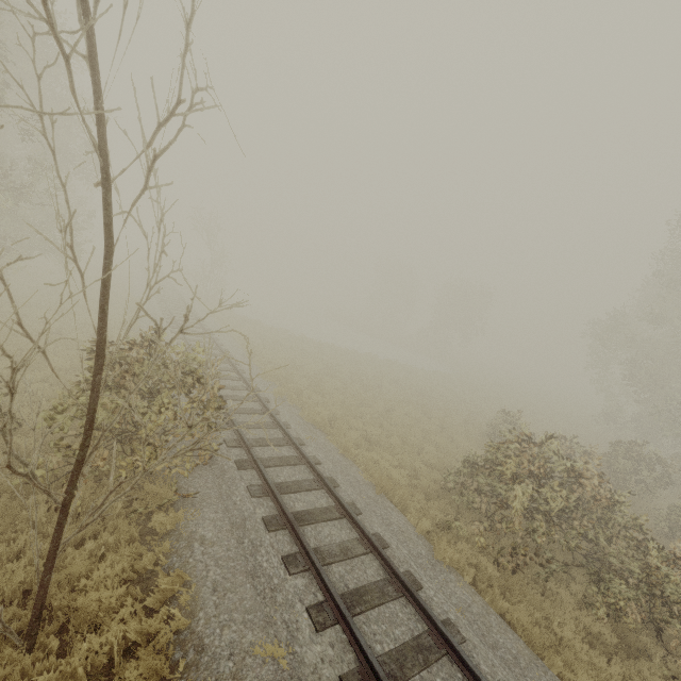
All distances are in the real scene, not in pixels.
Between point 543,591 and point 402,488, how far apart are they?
162 inches

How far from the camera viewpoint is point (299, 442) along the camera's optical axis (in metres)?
10.8

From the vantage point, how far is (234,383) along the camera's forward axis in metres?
14.0

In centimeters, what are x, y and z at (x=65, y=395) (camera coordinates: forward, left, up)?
(661, 534, -106)

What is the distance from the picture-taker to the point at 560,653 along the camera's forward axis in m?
6.90

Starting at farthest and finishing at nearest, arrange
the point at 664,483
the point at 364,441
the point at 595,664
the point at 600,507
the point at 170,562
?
1. the point at 664,483
2. the point at 364,441
3. the point at 600,507
4. the point at 595,664
5. the point at 170,562

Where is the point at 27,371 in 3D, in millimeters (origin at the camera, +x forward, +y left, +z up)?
(10727, 9872, -989)

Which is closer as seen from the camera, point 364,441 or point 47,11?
point 47,11

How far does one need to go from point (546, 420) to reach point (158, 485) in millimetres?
29081

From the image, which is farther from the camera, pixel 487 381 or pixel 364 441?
pixel 487 381

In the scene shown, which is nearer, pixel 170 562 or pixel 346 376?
pixel 170 562

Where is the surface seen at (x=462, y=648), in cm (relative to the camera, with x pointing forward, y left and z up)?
(577, -206, -522)

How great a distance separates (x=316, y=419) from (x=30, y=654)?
936 centimetres

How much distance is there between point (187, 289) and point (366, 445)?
96.1 ft

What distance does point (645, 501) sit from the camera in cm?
1688

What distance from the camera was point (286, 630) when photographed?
5.22 metres

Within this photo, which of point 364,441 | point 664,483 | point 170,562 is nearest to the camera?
point 170,562

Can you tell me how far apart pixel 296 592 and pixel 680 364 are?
30.6 metres

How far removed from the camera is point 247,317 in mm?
30672

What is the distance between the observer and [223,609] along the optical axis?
17.5 ft

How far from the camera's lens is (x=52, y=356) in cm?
1173
